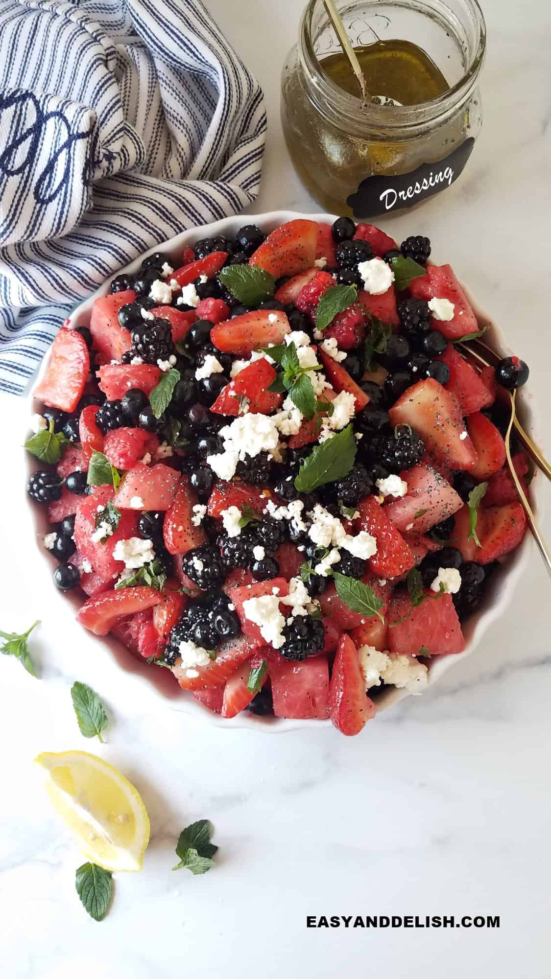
Q: Compare the depth of the black label on jar at pixel x=408, y=184 and the mint sprig at pixel x=327, y=461; which is closer to the camera? Use a full sentence.
A: Measured from the camera, the closer of the black label on jar at pixel x=408, y=184 and the mint sprig at pixel x=327, y=461 is the mint sprig.
Q: Does the white scalloped bowl at pixel x=159, y=676 fit in 4.8 inches of space side to side? Write 1 for yes and 0 for no.
A: 0
Q: open gripper how much for the lemon wedge at pixel x=97, y=807? Report lengths in inches. Use a full sentence.
A: Side to side, the width of the lemon wedge at pixel x=97, y=807 is about 1.6 inches.
